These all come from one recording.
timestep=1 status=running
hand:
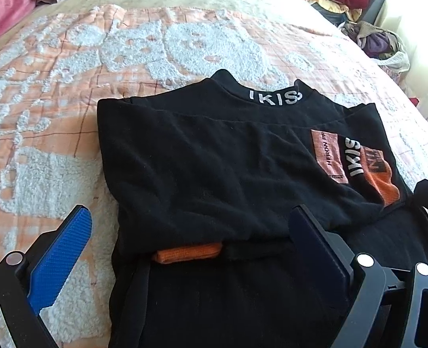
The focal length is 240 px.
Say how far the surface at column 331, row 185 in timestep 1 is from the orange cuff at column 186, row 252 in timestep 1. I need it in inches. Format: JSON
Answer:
{"result_in": 6.5}
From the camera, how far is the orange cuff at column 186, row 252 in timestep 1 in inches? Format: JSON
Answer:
{"result_in": 6.4}
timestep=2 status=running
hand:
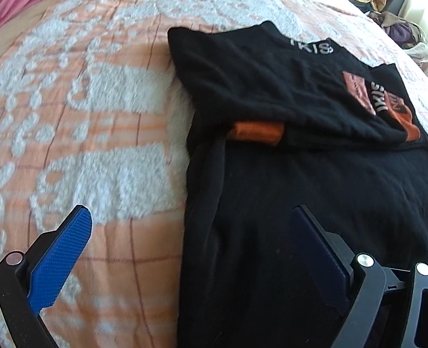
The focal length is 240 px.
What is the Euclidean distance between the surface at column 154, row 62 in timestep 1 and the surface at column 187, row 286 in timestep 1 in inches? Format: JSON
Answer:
{"result_in": 11.7}
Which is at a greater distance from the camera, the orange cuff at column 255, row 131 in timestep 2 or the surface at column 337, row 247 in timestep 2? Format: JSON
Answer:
{"result": "orange cuff at column 255, row 131 in timestep 2"}
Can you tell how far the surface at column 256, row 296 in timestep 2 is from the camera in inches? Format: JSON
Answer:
{"result_in": 5.6}
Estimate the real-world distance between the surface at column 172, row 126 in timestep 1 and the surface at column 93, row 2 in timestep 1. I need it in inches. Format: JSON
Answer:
{"result_in": 20.5}
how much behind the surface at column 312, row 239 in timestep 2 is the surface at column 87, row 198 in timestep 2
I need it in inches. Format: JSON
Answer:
{"result_in": 2.6}
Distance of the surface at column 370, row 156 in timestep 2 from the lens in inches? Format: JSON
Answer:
{"result_in": 8.8}
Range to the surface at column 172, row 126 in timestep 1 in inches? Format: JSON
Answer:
{"result_in": 8.9}
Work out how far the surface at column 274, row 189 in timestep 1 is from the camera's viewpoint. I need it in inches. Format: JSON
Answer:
{"result_in": 8.6}
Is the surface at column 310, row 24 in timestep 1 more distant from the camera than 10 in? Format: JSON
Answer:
{"result": true}
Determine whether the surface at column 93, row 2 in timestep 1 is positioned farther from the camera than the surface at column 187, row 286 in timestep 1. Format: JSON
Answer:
{"result": true}
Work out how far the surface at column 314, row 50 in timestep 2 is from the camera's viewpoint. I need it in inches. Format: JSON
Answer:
{"result_in": 12.7}
